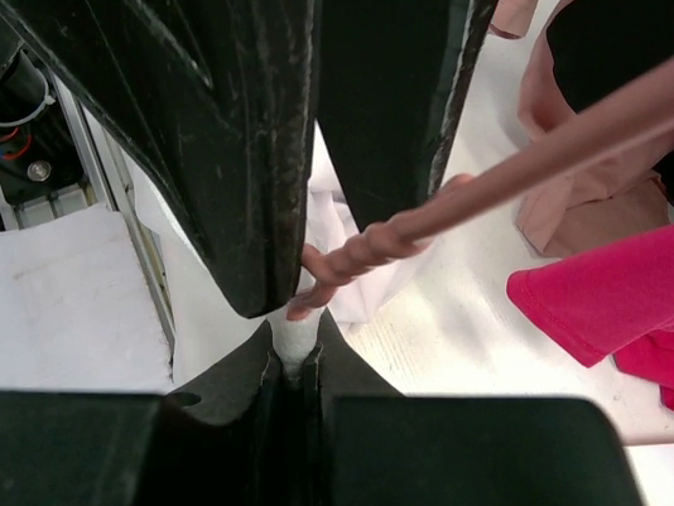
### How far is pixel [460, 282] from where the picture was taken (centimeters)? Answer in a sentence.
The distance from the camera to pixel [460, 282] comes out to 44.1 centimeters.

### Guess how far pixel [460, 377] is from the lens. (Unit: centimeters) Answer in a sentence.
Measured from the camera, pixel [460, 377] is 41.6 centimeters away.

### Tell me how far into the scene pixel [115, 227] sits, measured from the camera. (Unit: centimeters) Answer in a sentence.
The distance between the lens and pixel [115, 227] is 42.2 centimeters.

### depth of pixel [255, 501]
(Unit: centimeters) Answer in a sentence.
In this image, the depth of pixel [255, 501] is roughly 6.1 centimeters.

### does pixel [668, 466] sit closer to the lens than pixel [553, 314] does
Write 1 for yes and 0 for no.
0

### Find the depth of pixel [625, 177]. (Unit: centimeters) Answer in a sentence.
The estimated depth of pixel [625, 177] from the camera is 44.6 centimeters.

